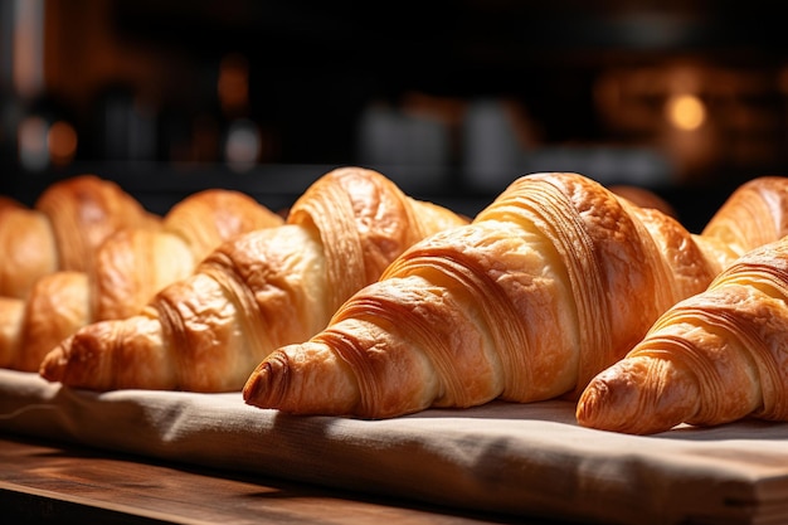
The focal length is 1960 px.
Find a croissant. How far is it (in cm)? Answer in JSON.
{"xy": [496, 306], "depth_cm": 55.6}
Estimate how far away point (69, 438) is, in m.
0.62
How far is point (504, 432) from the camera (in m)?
0.52
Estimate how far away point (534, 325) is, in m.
0.56
